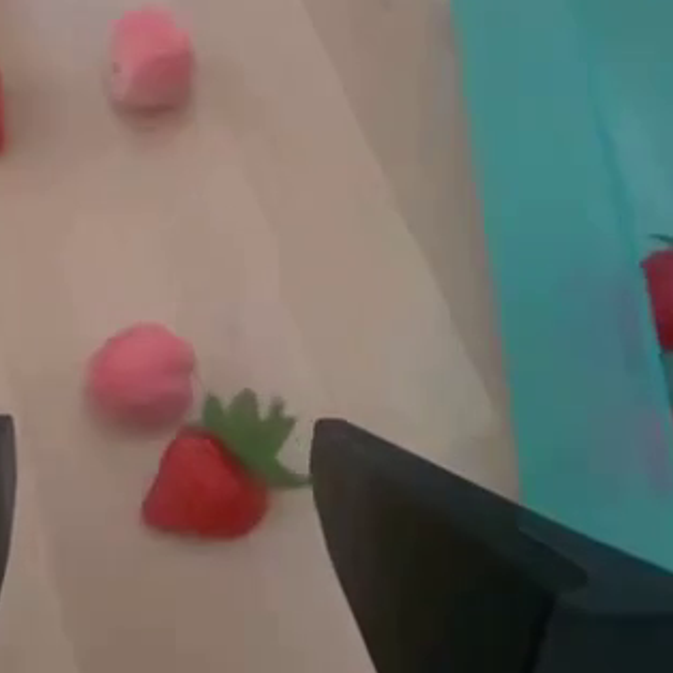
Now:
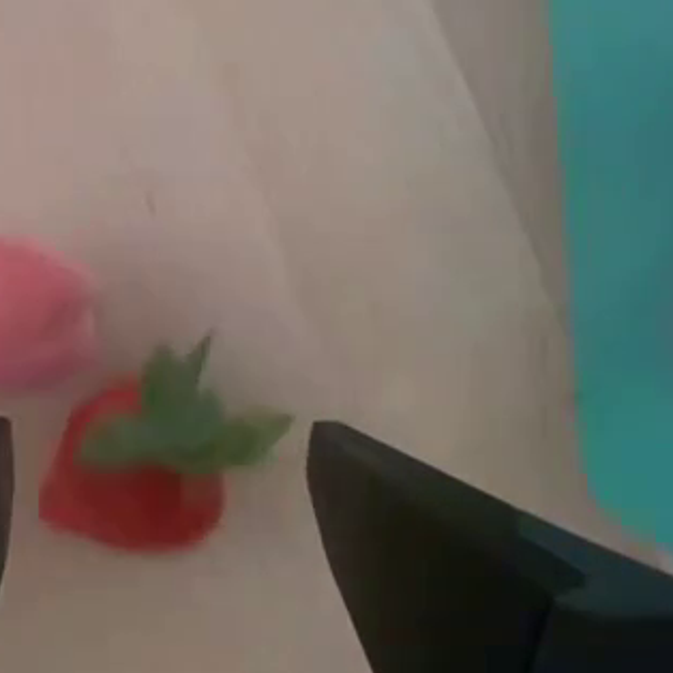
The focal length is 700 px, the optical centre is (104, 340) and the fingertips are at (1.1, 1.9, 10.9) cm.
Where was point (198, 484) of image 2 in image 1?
[251, 486]
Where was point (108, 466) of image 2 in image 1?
[189, 472]
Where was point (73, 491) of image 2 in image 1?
[168, 489]
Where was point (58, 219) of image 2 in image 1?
[176, 325]
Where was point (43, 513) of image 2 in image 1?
[143, 512]
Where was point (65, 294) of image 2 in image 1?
[182, 357]
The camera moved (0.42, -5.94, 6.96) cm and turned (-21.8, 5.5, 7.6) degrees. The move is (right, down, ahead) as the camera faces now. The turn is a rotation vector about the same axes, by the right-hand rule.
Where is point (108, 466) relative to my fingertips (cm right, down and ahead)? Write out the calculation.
In image 1: (189, 472)
Lens distortion: small
Corrected for the turn = (189, 472) rotated by (21.8, -5.5, -7.6) degrees = (120, 195)
Parallax in y = 195 - 466 = -271 px
Pixels from centre = 195 - 340 = -145 px
Depth = (focal length × move down - pixels from centre × move ahead) / parallax = (700 × (-5.94) - (-145) × 6.96) / (-271) = (-4158 - (-1009.2)) / (-271) = -3148.8 / (-271) = 11.6 cm
Right of the camera = (x - centre x) × depth / focal length = (108 - 104) × 11.6 / 700 = 0.1 cm
Down from the camera = (y - centre y) × depth / focal length = (466 - 340) × 11.6 / 700 = 2.1 cm
From the fingertips = (right, down, depth) - fingertips = (0.1, 2.1, 11.6) - (1.1, 1.9, 10.9) = (-1.0, 0.2, 0.7) cm
Would the fingertips close on that exact spot? maybe
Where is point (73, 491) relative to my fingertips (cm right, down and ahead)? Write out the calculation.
In image 1: (168, 489)
Lens distortion: small
Corrected for the turn = (168, 489) rotated by (21.8, -5.5, -7.6) degrees = (101, 215)
Parallax in y = 215 - 491 = -276 px
Pixels from centre = 215 - 340 = -125 px
Depth = (focal length × move down - pixels from centre × move ahead) / parallax = (700 × (-5.94) - (-125) × 6.96) / (-276) = (-4158 - (-870)) / (-276) = -3288 / (-276) = 11.9 cm
Right of the camera = (x - centre x) × depth / focal length = (73 - 104) × 11.9 / 700 = -0.5 cm
Down from the camera = (y - centre y) × depth / focal length = (491 - 340) × 11.9 / 700 = 2.6 cm
From the fingertips = (right, down, depth) - fingertips = (-0.5, 2.6, 11.9) - (1.1, 1.9, 10.9) = (-1.6, 0.7, 1.0) cm
Would the fingertips close on that exact spot? maybe
